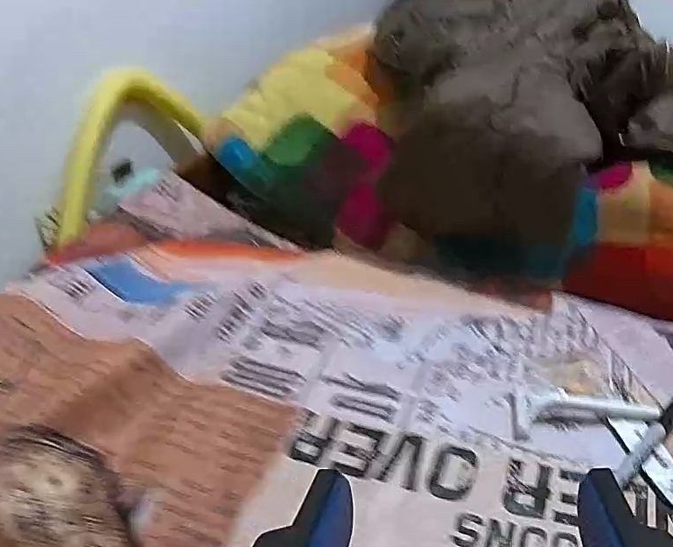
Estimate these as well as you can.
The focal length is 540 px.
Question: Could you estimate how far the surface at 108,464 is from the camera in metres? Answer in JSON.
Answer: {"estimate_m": 0.327}

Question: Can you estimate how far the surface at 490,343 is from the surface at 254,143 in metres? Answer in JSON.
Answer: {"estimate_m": 0.488}

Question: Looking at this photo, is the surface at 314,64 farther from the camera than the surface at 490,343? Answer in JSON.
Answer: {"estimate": true}

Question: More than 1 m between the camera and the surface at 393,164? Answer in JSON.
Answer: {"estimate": false}

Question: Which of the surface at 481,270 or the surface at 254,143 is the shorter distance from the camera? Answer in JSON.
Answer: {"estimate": "surface at 481,270"}

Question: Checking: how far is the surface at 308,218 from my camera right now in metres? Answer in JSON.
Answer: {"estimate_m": 0.693}

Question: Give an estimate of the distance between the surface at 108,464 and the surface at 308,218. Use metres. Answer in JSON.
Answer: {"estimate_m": 0.432}

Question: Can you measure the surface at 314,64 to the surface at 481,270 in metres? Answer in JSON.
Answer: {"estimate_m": 0.449}

